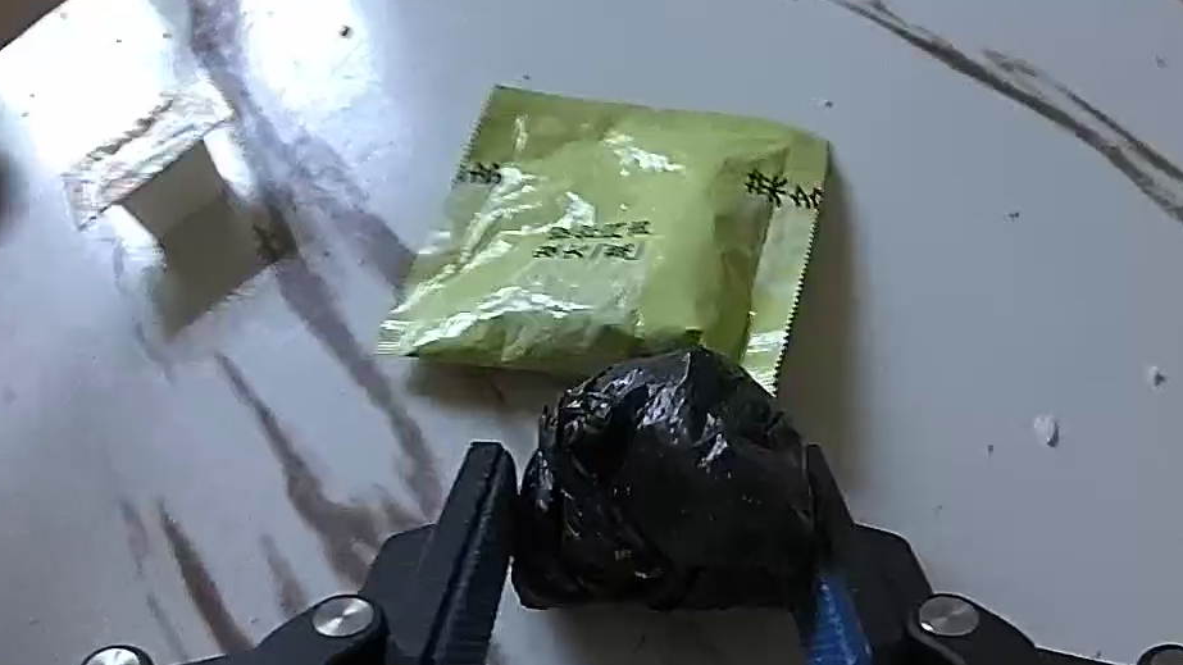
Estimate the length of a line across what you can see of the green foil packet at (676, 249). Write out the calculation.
Real size ≈ 7.6 cm
Edges: (442, 221), (807, 266)
Size in the image = √((807 - 442)² + (266 - 221)²) = 368 px
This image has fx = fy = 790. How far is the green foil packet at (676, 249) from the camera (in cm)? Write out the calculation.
Distance from the camera = focal length × real size / size in the image = 790 × 7.6 / 368 = 16.3 cm
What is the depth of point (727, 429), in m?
0.103
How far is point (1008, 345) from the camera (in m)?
0.140
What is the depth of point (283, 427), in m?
0.141
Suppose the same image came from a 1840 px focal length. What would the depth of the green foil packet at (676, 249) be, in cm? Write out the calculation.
Distance from the camera = focal length × real size / size in the image = 1840 × 7.6 / 368 = 38.0 cm
